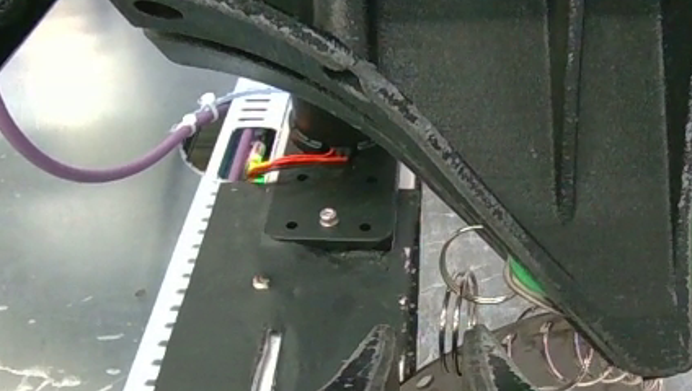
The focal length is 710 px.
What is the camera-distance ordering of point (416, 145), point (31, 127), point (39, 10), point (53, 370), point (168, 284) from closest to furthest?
point (416, 145)
point (39, 10)
point (53, 370)
point (168, 284)
point (31, 127)

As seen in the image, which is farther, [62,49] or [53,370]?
[62,49]

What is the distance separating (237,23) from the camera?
0.384 feet

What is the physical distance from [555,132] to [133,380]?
0.266 metres

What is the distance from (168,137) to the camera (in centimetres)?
45.4

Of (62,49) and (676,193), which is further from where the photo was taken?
(62,49)

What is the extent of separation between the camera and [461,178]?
0.121 m

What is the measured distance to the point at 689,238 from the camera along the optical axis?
12.3 centimetres

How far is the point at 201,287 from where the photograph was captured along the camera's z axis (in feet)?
1.220

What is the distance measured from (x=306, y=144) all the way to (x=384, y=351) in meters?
0.318

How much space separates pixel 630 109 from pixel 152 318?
287 mm

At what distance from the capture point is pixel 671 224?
0.124 metres

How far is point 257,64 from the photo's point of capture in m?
0.140

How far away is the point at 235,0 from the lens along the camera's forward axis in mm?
113

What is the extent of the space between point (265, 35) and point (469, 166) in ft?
0.131

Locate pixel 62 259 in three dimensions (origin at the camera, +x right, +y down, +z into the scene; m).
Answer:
(-0.149, 0.036, 0.396)

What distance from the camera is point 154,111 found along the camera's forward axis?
1.627 ft

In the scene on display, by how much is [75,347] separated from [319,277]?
4.74 inches

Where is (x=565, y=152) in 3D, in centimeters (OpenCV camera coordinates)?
(3.9, -0.8, 12.2)

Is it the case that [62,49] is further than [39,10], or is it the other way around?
[62,49]

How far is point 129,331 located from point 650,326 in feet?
0.934

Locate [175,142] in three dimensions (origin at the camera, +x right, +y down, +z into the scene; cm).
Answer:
(-10.2, -3.1, 45.3)

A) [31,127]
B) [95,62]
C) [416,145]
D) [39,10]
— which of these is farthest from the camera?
[95,62]
